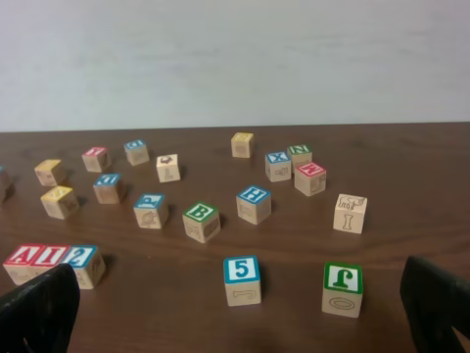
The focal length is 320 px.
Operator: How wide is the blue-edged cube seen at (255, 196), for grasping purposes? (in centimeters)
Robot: 3.9
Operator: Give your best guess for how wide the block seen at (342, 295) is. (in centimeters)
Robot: 3.1
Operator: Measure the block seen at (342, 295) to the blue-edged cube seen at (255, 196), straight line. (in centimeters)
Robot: 15.0
